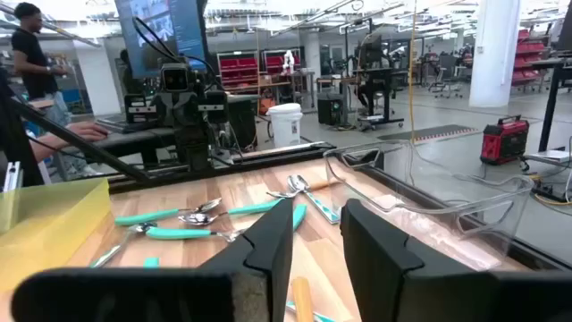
* **gripper approach distance the orange handle at (300, 286):** 148 mm
* **remaining stroke from the gripper tips to the teal handle at (155, 233):** 282 mm
* **left/right shift for the teal handle at (155, 233):** Left 217 mm
* **the orange handle at (300, 286) vertical offset from gripper line, gripper frame:** Down 177 mm
* **Up/down (gripper camera) from the gripper's centerline to the teal handle at (155, 233):** Down
